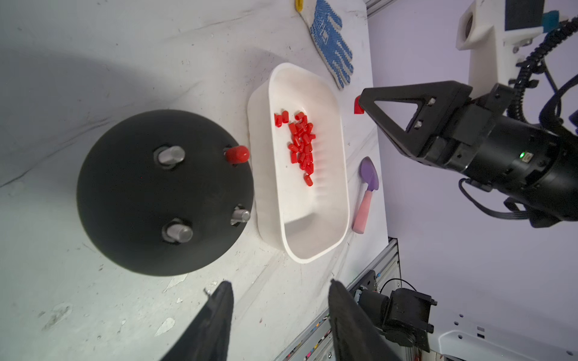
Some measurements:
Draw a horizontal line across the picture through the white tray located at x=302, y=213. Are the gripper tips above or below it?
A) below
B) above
A
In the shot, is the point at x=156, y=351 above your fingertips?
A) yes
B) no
B
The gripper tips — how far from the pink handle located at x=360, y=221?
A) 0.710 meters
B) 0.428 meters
B
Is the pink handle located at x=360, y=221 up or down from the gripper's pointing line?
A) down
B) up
A
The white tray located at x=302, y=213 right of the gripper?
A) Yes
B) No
A
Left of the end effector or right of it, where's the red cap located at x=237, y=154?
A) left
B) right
A
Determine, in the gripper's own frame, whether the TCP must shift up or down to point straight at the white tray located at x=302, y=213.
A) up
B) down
B
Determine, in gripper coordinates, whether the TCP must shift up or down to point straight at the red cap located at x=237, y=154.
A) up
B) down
A
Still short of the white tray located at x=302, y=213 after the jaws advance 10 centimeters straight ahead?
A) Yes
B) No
A
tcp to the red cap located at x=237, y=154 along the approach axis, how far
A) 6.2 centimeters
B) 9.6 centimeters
A
